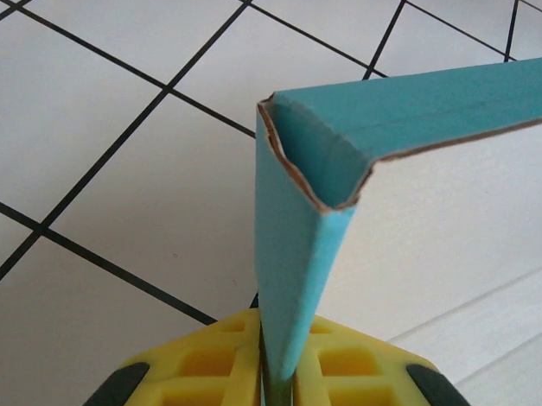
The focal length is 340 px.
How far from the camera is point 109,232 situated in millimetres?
156

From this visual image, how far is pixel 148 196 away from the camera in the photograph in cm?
16.7

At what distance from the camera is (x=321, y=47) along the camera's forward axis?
0.789 ft

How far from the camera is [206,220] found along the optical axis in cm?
16.9

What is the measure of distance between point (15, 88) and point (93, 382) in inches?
5.91

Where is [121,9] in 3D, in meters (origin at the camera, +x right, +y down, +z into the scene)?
(-0.094, -0.122, 0.214)

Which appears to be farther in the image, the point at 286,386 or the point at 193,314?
the point at 193,314

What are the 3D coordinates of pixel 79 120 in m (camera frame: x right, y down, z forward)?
(-0.099, -0.043, 0.176)

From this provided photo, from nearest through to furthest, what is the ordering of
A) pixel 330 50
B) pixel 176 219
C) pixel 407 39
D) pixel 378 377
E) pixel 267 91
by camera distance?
pixel 378 377, pixel 176 219, pixel 267 91, pixel 330 50, pixel 407 39

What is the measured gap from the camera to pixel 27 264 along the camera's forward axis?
0.469 feet

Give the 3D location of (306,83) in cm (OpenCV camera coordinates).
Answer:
(2.3, -7.8, 22.2)

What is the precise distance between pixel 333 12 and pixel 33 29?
200 mm

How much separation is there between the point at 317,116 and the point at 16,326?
0.149m

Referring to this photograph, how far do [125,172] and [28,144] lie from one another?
0.047 metres

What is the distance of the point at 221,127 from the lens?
0.636 ft

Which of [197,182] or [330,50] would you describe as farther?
[330,50]

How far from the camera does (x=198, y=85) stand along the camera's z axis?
0.202 m

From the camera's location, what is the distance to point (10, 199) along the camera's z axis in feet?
0.500

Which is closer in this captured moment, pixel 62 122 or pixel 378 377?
pixel 378 377

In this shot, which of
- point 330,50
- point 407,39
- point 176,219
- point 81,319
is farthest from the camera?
point 407,39

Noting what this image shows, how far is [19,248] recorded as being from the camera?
0.475ft

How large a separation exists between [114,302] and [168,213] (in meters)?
0.046

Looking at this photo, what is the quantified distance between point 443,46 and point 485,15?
78mm
